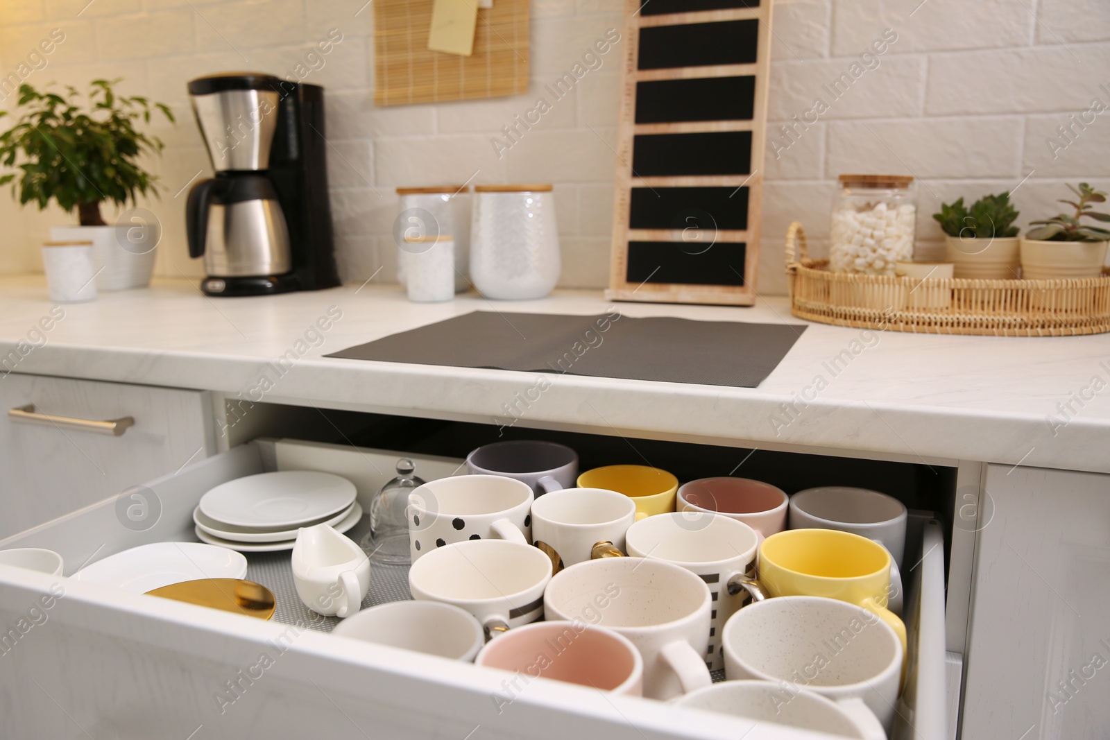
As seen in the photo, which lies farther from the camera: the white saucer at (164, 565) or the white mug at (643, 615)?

the white saucer

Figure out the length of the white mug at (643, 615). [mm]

124 mm

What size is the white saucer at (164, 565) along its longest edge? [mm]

134 mm

